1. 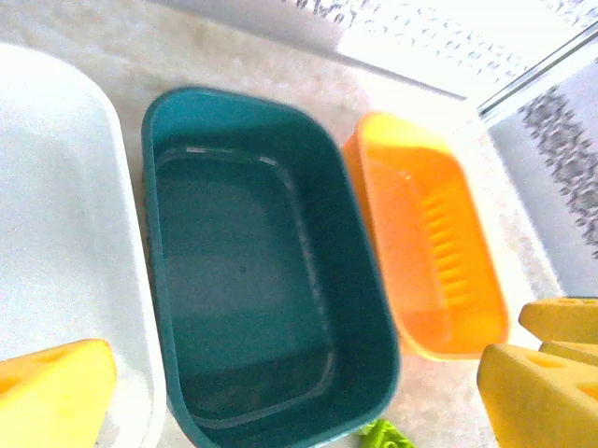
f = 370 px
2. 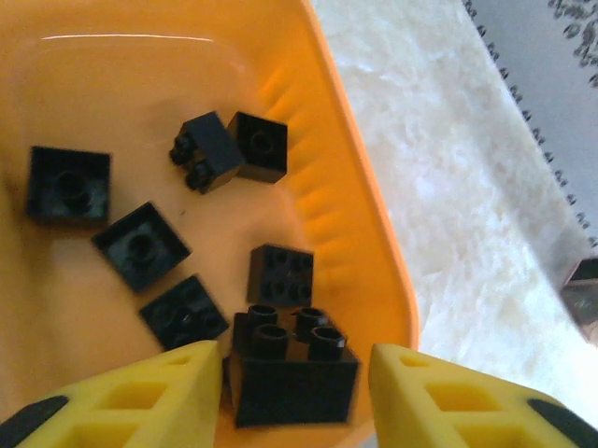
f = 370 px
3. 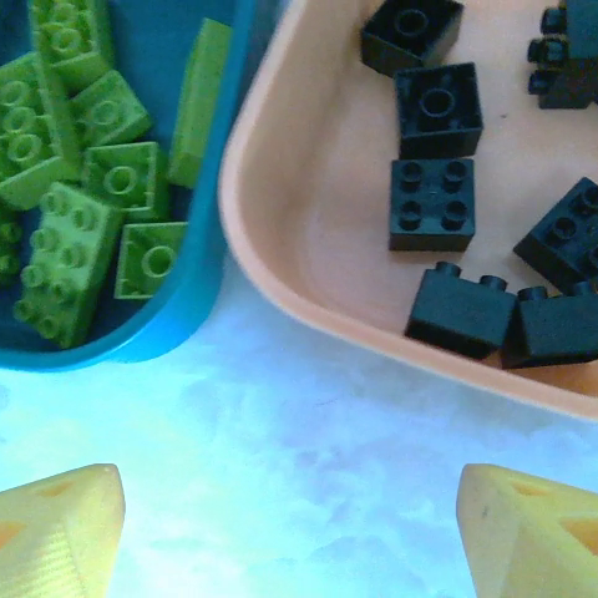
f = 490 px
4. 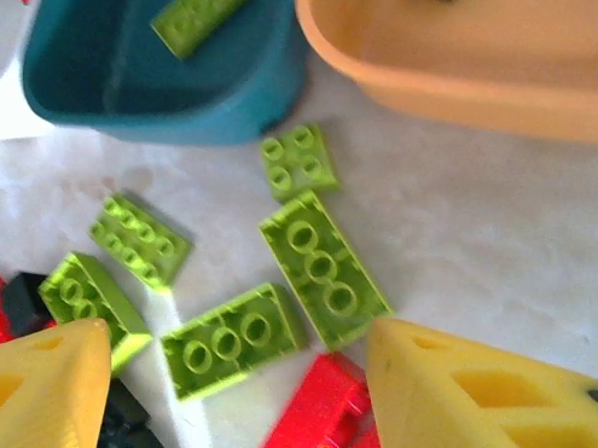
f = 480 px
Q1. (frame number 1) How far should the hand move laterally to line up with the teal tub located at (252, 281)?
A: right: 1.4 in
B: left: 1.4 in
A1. B

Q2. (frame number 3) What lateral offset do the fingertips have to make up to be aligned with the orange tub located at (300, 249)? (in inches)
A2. Right: 0.2 in

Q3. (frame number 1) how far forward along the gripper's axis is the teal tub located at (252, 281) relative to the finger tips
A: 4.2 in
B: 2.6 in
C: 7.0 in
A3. C

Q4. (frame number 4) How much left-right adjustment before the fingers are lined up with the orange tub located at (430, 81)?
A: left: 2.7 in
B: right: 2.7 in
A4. B

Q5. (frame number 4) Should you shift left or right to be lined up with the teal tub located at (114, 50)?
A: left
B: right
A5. A

